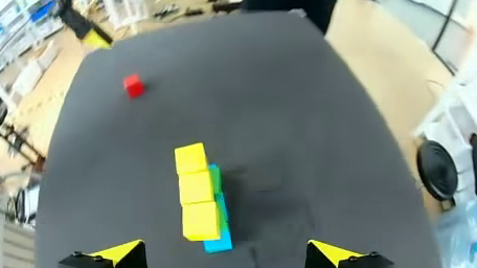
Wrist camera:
**How wide is the small yellow plastic cube at x=196, y=184 where the fingers would close on it, in inches? Just the number.**
1.2

**Let me know the depth of the small yellow plastic cube at x=196, y=184. Report lengths in inches. Just the number.**
8.2

**Judging from the image, how far is the red cube at x=133, y=82 from the small yellow plastic cube at x=196, y=184, in inches? Just the number.**
11.3

